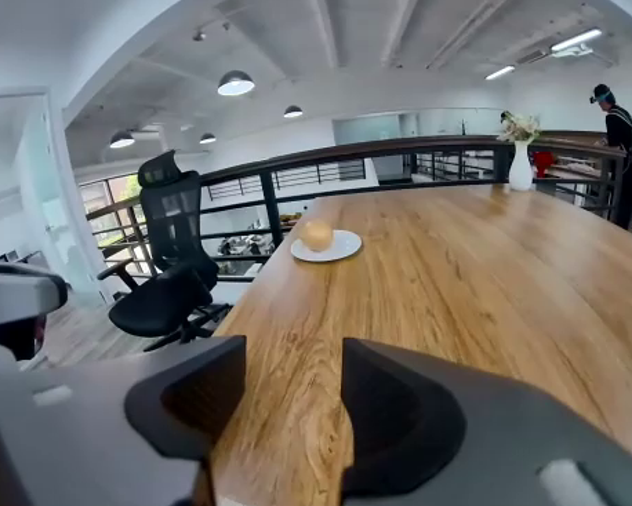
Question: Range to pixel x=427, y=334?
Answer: 22.2 centimetres.

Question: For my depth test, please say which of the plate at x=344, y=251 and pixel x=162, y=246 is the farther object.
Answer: Pixel x=162, y=246.

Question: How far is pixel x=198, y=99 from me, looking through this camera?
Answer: 431.4 centimetres.

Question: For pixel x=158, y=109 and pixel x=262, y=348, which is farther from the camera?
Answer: Pixel x=158, y=109.

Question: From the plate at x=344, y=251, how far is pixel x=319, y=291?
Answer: 12.4 centimetres.

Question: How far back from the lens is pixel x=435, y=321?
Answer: 23.5 centimetres.

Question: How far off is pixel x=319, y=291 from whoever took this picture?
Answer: 32.3 centimetres.

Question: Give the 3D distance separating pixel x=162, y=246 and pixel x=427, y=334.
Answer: 136.5 centimetres.

